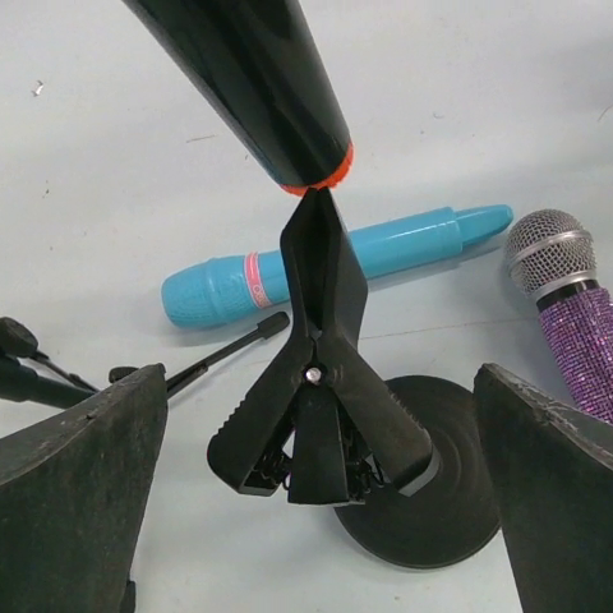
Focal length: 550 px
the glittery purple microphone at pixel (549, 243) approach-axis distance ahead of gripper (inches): 5.8
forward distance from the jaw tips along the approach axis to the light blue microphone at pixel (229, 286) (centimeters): 16.1
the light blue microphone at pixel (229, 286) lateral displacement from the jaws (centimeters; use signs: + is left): +6.1
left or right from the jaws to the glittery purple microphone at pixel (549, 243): right
